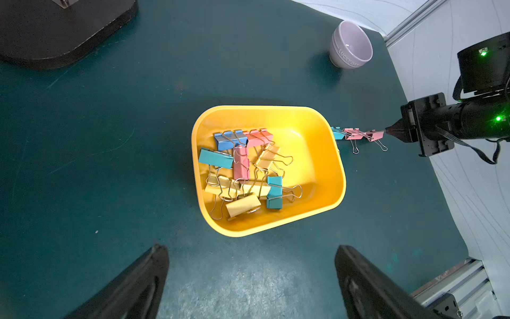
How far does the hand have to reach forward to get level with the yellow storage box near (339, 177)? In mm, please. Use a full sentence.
The axial distance from the jaws to the yellow storage box near (339, 177) is 193 millimetres.
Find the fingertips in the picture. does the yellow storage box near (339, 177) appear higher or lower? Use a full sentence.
The yellow storage box near (339, 177) is higher in the picture.
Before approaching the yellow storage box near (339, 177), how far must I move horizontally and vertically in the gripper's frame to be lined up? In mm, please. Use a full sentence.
The in-plane displacement from the gripper axis to the yellow storage box near (339, 177) amounts to 149 millimetres to the right and 82 millimetres down.
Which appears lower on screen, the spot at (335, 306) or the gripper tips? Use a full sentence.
In the photo, the spot at (335, 306) appears lower than the gripper tips.
